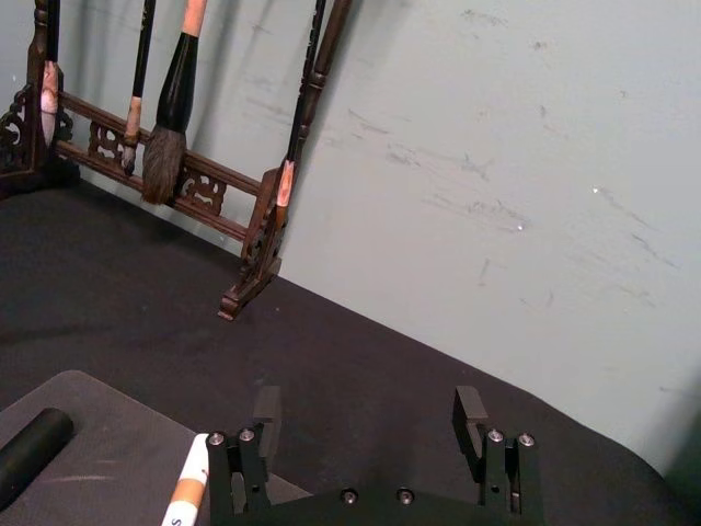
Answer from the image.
- viewer distance to the point at x=23, y=438: 20.8 cm.
- the point at x=443, y=272 compared to the point at x=671, y=121, nearer: The point at x=671, y=121.
- additional distance the point at x=227, y=220 beyond the point at x=196, y=357: 7.1 cm.
- camera-to-point at x=185, y=312 distance: 35.1 cm.
- sensor-to-point at x=228, y=380 distance: 30.6 cm.
